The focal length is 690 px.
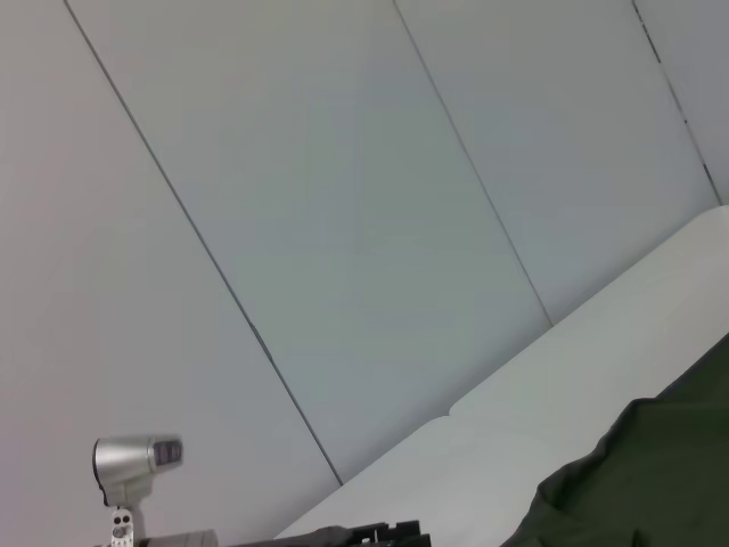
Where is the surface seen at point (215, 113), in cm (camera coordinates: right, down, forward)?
(-18.3, -19.2, 81.8)

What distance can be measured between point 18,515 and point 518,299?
0.678 meters

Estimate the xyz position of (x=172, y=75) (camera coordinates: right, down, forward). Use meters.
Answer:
(-0.227, -0.230, 0.797)

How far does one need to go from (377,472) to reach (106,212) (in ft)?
1.429

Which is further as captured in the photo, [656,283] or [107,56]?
[656,283]

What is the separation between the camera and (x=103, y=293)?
0.766m

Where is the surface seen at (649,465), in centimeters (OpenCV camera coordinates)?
(23.1, 15.7, 57.8)

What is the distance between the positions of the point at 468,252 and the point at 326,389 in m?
0.277

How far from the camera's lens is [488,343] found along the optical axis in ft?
3.203

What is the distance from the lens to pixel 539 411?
0.770 metres

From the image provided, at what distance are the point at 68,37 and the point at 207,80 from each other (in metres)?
0.151

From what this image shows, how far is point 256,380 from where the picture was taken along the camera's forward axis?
83.8 centimetres

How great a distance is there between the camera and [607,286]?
103.0 centimetres

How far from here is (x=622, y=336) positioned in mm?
842

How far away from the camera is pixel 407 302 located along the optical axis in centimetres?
92.3

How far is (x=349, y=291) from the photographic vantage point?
0.889m

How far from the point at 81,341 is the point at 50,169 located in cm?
18.8

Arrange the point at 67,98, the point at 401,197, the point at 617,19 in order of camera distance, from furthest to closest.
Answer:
the point at 617,19, the point at 401,197, the point at 67,98

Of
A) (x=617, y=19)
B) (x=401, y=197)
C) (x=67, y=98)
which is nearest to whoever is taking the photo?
(x=67, y=98)

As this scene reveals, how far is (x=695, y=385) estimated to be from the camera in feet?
2.148

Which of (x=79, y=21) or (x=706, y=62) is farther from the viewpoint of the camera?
(x=706, y=62)

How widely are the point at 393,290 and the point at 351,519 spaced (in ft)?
0.974
